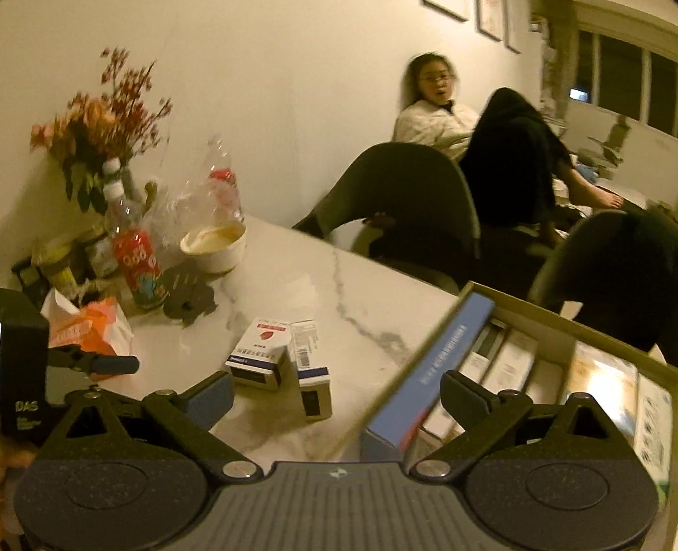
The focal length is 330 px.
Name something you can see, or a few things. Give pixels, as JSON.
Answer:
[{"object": "open cardboard box", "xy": [676, 414]}]

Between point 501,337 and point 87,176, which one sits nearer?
point 501,337

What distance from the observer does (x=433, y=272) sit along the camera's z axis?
40.35 inches

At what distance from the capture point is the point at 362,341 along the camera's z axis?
39.8 cm

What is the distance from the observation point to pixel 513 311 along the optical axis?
0.273 metres

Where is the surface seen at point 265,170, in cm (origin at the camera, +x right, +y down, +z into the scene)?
(-20.0, -29.0, 85.6)

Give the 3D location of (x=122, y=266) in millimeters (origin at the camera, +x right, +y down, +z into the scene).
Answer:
(-320, -17, 412)

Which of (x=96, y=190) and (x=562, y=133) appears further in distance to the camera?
(x=562, y=133)

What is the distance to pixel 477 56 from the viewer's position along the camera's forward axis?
1515 millimetres

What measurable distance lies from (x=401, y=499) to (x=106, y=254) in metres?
0.674

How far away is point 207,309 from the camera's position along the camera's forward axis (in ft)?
1.493

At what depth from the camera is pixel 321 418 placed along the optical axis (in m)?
0.307

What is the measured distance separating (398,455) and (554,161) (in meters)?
1.023

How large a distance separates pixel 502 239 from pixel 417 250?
0.299 metres

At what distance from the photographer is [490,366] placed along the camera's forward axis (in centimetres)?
24.7

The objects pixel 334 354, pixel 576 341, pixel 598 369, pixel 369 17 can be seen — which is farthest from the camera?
pixel 369 17

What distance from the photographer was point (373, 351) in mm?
381

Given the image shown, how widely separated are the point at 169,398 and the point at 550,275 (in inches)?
28.07
